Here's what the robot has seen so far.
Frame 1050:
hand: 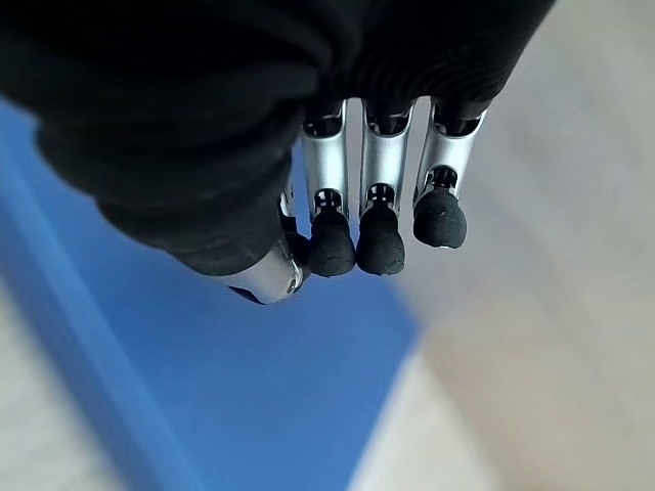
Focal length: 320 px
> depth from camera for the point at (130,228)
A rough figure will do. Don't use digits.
six centimetres
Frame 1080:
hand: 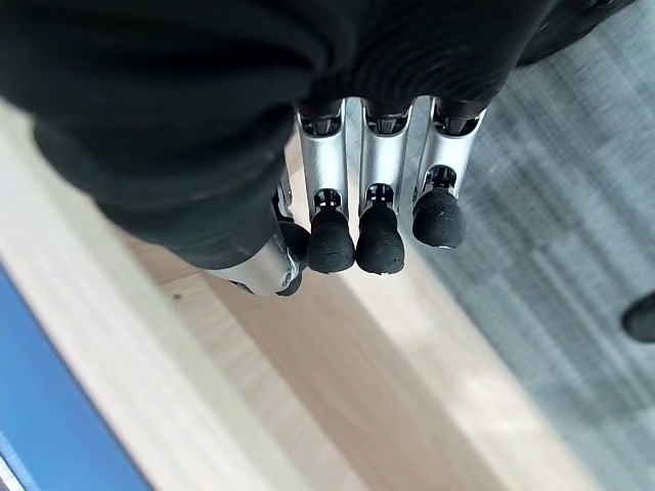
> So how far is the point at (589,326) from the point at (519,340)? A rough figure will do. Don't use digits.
ten centimetres
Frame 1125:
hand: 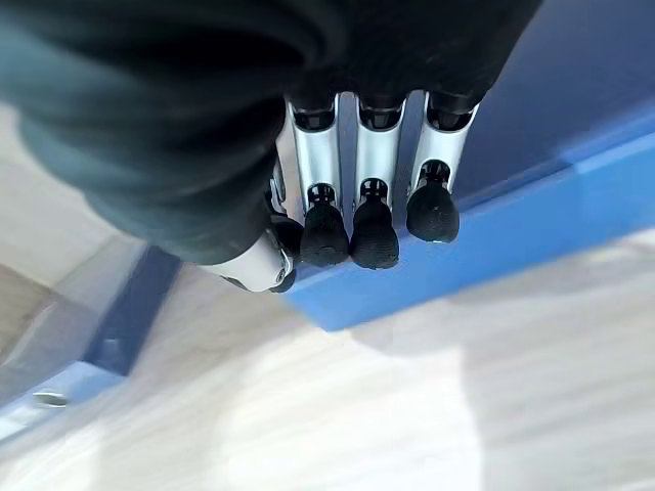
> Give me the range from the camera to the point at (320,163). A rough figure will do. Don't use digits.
eleven centimetres
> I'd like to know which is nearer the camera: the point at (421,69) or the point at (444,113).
the point at (421,69)
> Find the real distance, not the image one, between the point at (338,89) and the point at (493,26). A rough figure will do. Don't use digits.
three centimetres
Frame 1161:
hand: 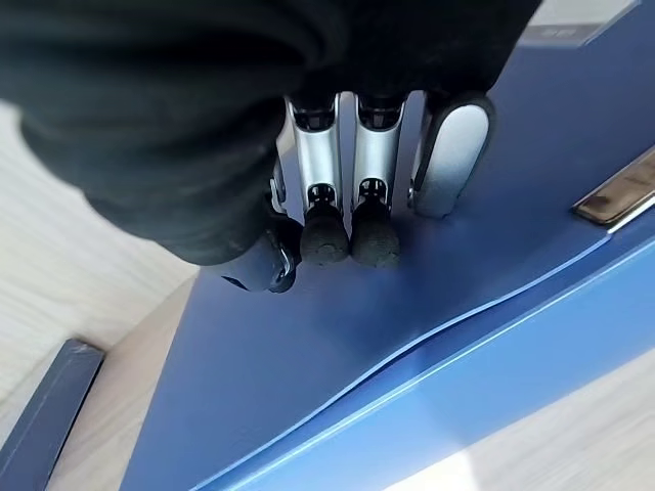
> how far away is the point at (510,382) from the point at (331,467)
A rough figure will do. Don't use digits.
six centimetres
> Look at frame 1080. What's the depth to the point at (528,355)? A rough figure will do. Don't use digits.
fifty-five centimetres
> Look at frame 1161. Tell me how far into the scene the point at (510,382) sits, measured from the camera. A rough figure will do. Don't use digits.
ten centimetres
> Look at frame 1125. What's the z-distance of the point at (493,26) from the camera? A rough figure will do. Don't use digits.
six centimetres
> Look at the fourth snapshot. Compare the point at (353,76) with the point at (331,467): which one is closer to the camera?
the point at (353,76)
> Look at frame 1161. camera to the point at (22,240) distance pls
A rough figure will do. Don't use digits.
thirty-two centimetres
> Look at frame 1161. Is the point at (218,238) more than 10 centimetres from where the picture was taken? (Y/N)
N
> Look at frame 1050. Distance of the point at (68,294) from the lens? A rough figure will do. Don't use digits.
seventeen centimetres
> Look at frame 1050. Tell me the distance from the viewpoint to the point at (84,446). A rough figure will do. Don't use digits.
sixteen centimetres
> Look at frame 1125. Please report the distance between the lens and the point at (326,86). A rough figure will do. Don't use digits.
seven centimetres
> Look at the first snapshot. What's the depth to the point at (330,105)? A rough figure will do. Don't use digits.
nine centimetres
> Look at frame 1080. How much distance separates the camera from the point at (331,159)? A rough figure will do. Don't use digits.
thirteen centimetres
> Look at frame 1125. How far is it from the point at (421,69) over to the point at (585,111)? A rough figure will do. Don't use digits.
eleven centimetres
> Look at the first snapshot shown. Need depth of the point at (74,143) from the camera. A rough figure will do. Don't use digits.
five centimetres
